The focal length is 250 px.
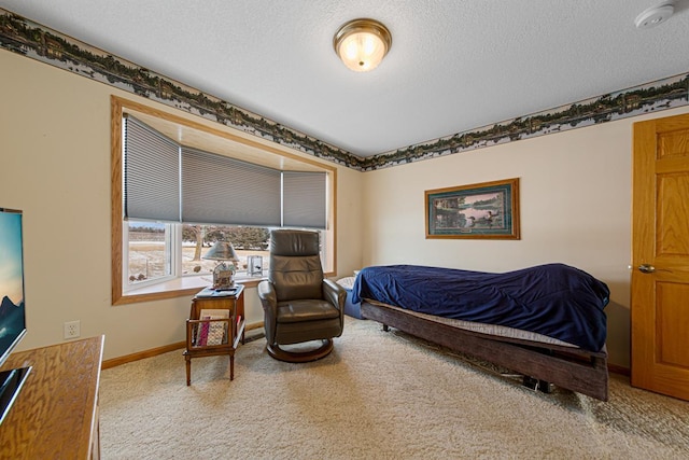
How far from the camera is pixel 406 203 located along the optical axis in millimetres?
3803

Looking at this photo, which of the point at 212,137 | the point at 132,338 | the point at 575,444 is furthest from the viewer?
the point at 212,137

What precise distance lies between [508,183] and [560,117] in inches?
30.0

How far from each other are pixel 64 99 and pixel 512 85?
361 cm

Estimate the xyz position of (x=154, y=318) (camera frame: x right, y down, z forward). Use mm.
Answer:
(-1705, 792, 2236)

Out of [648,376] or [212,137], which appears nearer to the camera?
[648,376]

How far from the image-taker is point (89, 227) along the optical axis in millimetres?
1916

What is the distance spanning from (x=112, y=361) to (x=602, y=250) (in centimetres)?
436

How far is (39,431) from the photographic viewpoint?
67cm

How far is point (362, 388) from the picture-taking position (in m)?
1.81

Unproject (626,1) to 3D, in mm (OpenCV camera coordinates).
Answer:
(1628, -1320, 1441)

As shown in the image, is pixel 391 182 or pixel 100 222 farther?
pixel 391 182

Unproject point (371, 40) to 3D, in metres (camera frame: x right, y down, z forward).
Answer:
(0.18, -1.26, 1.65)

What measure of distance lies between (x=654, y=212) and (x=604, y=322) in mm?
1001

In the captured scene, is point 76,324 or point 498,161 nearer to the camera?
point 76,324

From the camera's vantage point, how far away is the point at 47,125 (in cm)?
176

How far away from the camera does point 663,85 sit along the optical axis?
2105mm

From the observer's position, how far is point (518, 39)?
1715 millimetres

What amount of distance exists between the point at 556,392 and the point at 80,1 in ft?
13.2

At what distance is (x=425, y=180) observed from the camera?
3586 millimetres

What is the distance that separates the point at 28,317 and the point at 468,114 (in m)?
4.15

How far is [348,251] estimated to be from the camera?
4.08 metres

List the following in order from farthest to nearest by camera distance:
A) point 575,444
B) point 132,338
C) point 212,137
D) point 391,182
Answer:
point 391,182 → point 212,137 → point 132,338 → point 575,444
